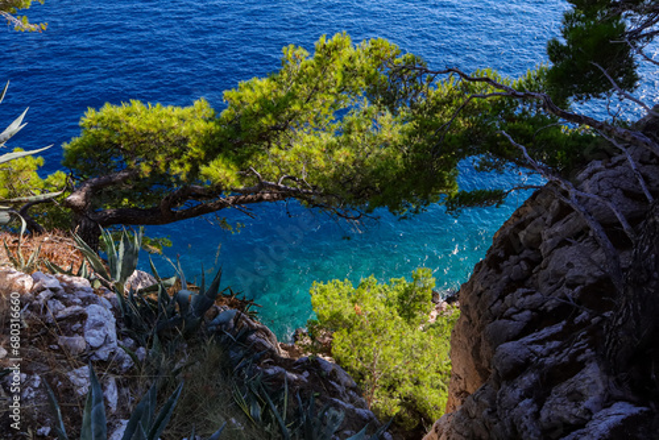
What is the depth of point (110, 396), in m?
3.592
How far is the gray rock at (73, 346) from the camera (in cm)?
386.9
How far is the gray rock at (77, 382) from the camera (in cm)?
359.9
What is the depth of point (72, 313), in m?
4.160
